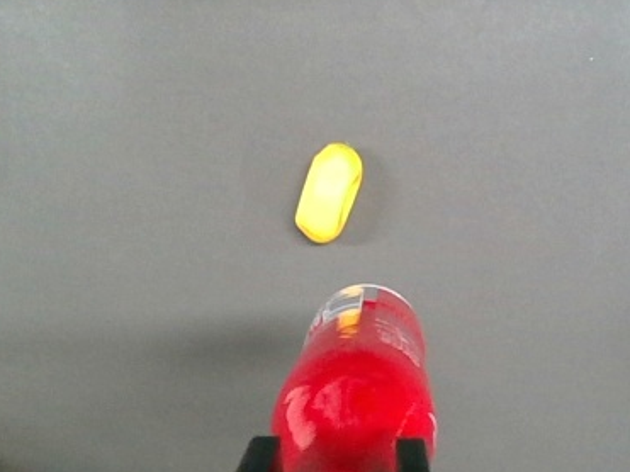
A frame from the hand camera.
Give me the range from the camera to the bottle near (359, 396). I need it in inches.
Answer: About 6.9 in from the camera.
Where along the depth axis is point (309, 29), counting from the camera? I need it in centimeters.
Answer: The camera is 55.1 cm from point (309, 29).
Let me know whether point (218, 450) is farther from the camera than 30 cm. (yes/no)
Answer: yes
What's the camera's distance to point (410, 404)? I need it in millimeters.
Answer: The depth is 178 mm.
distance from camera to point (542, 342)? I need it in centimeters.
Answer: About 57.1 cm from the camera.
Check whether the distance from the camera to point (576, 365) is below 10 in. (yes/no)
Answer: no
